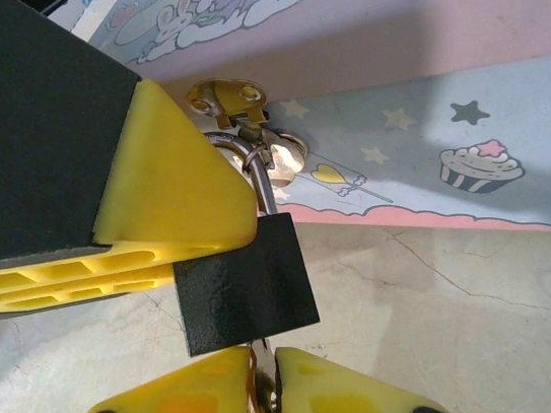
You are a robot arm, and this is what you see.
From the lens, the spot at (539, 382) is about 10.0 centimetres away.
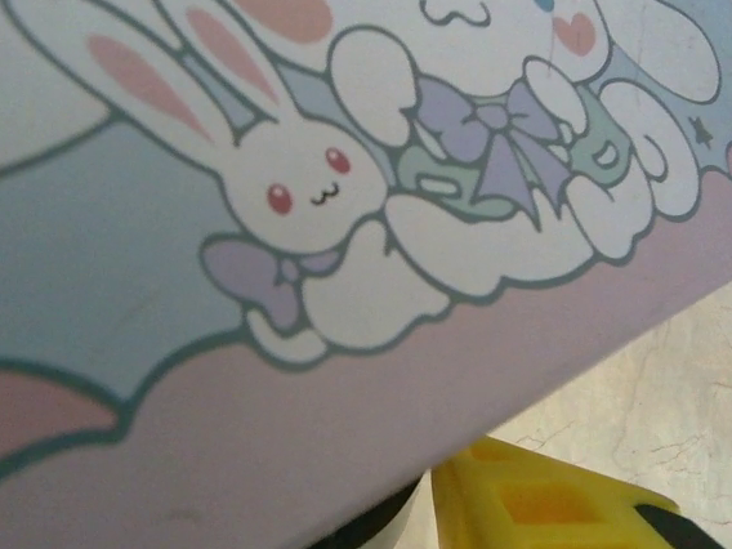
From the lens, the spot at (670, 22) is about 8.1 centimetres away.
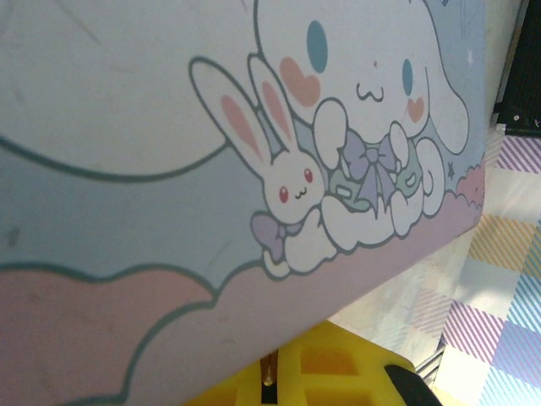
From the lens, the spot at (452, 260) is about 50.9 centimetres away.
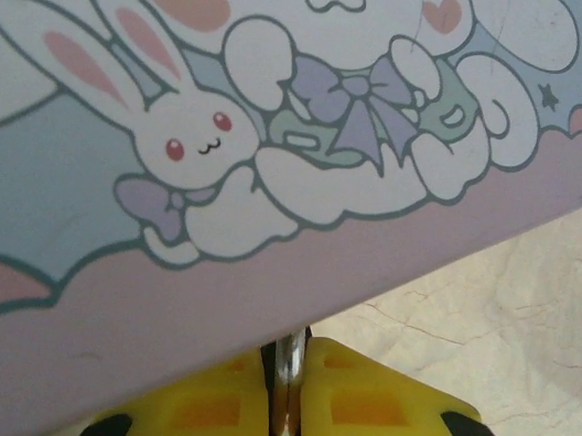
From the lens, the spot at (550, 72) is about 8.0 centimetres away.
